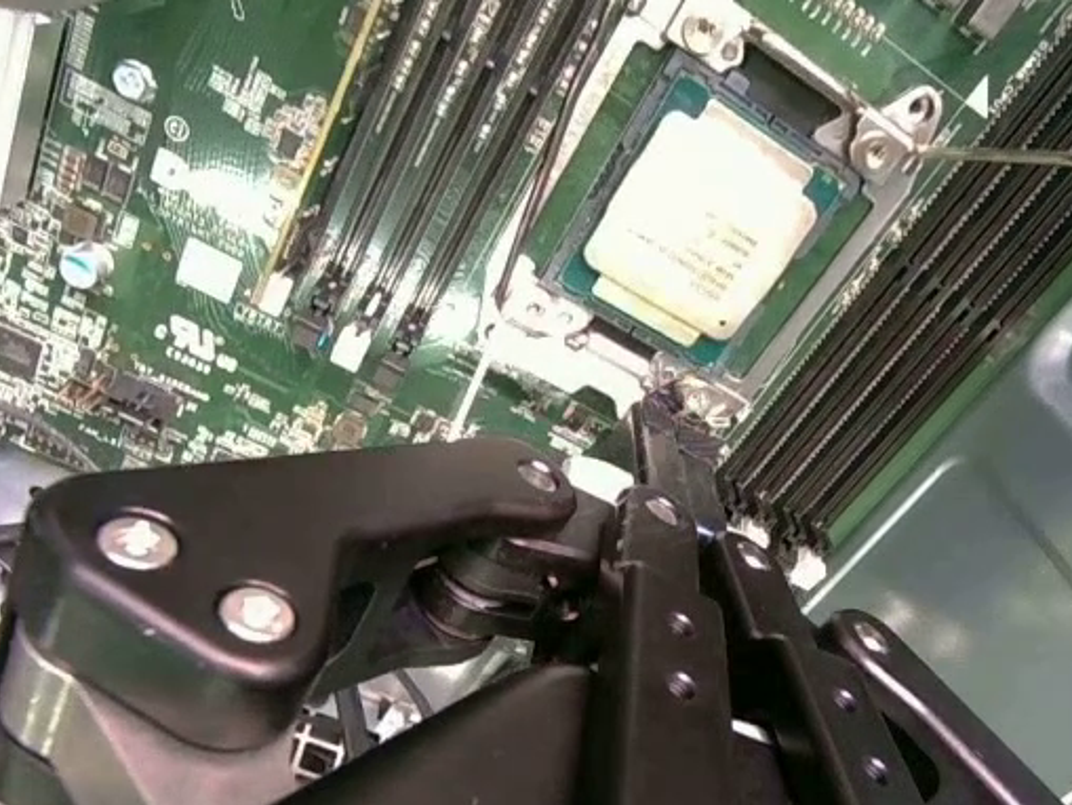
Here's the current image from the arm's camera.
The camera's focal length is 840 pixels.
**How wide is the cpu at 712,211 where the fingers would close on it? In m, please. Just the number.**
0.043

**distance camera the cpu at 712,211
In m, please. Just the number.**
0.186

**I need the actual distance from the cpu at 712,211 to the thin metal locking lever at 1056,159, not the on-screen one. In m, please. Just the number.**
0.069

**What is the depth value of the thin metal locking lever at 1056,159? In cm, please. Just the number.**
14.4

